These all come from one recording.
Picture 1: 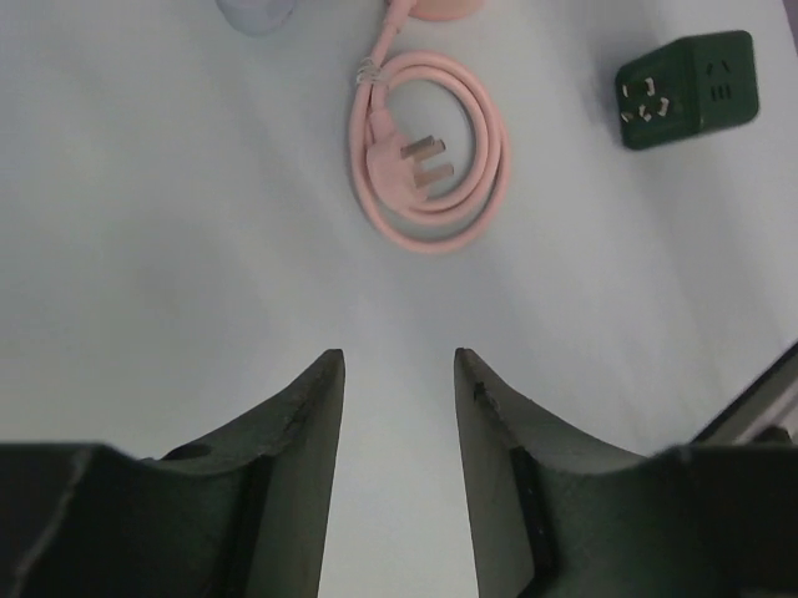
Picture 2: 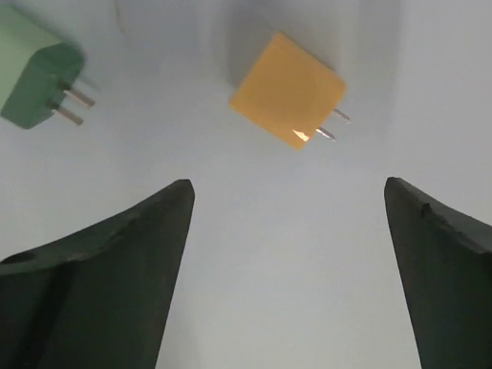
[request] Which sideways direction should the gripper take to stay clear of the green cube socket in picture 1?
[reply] left
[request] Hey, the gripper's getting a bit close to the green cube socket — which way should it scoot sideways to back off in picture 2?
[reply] right
